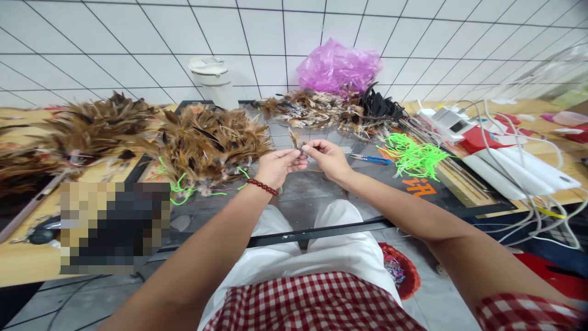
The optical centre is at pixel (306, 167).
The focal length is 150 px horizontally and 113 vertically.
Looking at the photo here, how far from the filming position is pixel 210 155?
0.30 meters

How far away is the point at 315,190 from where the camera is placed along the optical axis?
1.13 meters

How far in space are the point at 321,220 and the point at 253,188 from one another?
0.45m

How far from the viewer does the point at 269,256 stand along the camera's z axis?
413 millimetres

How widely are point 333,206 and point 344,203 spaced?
5.0 centimetres

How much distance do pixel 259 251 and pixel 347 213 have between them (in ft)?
1.07

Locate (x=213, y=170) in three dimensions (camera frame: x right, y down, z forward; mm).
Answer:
(-183, 8, 286)

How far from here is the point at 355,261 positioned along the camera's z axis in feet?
1.22

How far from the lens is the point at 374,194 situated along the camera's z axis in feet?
0.84

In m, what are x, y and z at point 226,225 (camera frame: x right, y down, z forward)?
(-0.113, 0.110, 0.205)

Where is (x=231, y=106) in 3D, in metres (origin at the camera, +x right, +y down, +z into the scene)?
(-0.239, -0.253, 0.462)

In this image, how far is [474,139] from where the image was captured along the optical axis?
1.477 ft

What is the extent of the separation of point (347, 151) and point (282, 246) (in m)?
0.83

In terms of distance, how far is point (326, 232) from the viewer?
25.6cm

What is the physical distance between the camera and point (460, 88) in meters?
0.60

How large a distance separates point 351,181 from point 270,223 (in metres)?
0.46

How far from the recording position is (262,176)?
0.26 metres
